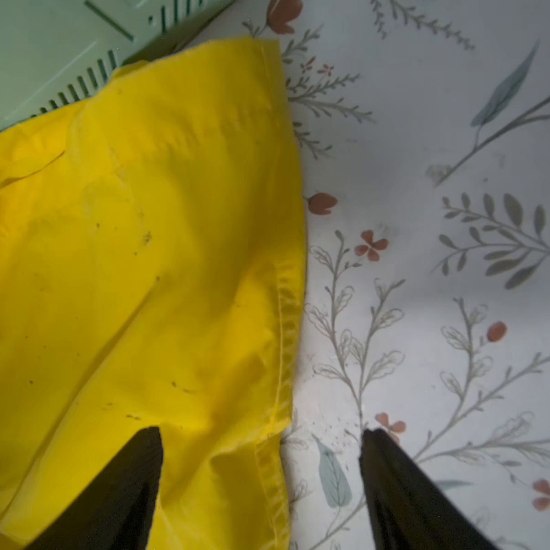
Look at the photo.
measured fingertip distance to the yellow cloth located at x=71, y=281: 5.7 in.
